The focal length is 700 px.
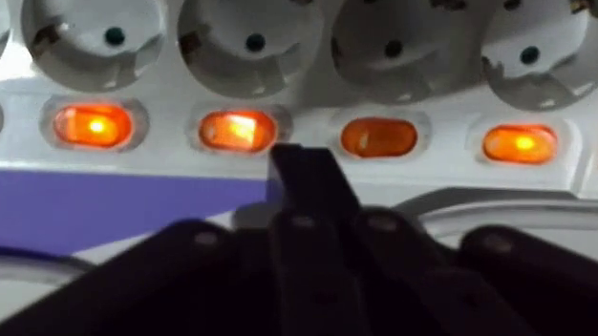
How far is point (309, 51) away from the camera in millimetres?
199

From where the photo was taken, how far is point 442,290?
4.20 inches

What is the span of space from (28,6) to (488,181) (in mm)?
147

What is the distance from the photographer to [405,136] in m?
0.214

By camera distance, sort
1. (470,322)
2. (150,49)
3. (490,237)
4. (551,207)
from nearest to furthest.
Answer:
(470,322), (490,237), (150,49), (551,207)

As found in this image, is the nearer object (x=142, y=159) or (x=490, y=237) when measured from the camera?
(x=490, y=237)

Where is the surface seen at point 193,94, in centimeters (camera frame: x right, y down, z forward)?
(-3.0, -2.1, 19.5)

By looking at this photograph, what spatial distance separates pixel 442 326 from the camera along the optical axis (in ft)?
0.325

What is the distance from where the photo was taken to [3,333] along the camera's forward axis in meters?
0.092

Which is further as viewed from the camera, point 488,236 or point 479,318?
point 488,236

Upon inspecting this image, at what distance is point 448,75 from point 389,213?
0.085m

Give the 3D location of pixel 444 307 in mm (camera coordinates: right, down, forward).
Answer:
(19, 19, 103)

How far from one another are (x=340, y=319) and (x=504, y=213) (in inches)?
7.14

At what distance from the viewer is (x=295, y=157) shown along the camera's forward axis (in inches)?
6.38

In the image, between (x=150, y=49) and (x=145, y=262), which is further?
(x=150, y=49)

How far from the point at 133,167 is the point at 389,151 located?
0.076 meters

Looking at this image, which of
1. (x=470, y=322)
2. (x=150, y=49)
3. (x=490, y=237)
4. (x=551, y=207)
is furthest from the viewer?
(x=551, y=207)

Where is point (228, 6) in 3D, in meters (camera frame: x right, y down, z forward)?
(-0.020, -0.047, 0.202)

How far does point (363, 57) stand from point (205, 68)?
49 millimetres

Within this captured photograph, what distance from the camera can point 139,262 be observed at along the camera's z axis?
0.111 meters

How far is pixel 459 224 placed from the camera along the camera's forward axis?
265mm

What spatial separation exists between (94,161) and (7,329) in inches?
4.40

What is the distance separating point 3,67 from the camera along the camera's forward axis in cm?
18.0
